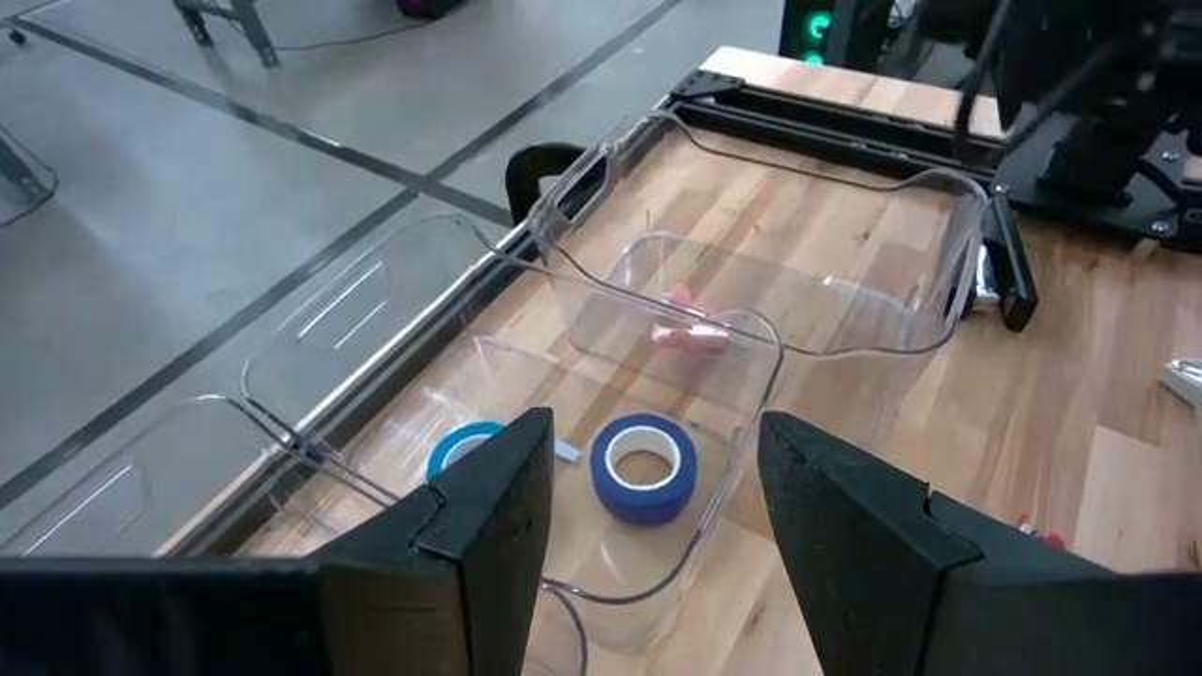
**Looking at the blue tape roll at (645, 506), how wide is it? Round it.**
2 in.

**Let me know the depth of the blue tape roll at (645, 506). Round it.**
13 in.

